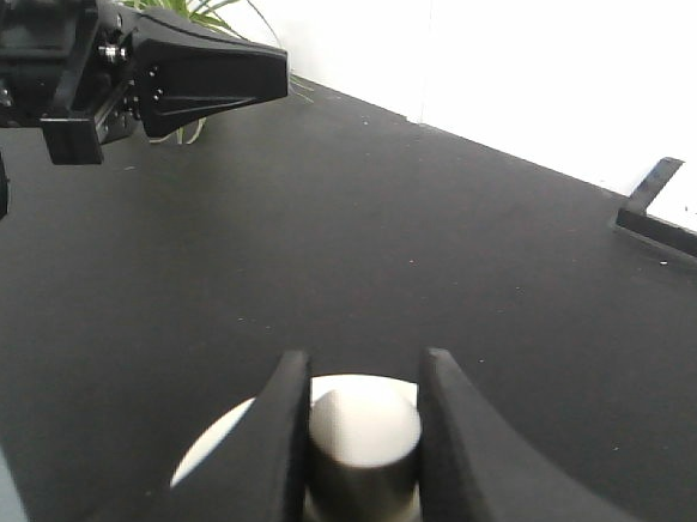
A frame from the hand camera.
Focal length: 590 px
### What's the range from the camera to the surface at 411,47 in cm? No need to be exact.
roughly 102 centimeters

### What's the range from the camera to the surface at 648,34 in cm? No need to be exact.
roughly 70 centimeters

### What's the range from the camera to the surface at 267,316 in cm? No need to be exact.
roughly 56 centimeters

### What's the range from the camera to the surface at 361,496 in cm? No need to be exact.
roughly 11 centimeters

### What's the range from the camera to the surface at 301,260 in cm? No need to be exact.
roughly 64 centimeters

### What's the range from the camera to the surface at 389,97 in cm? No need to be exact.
roughly 110 centimeters

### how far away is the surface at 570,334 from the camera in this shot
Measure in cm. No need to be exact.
roughly 53 centimeters

